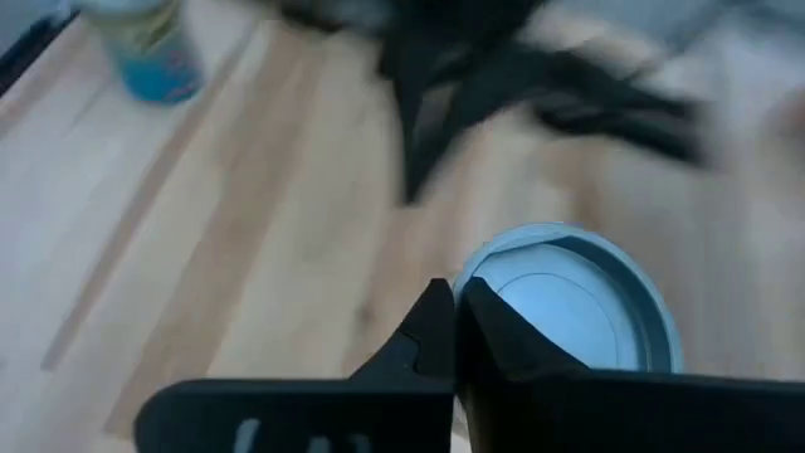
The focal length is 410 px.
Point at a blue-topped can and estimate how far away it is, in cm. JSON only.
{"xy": [152, 50], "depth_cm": 29.4}
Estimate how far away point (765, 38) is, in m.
0.553
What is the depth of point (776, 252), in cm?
41.8
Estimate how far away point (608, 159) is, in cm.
41.6
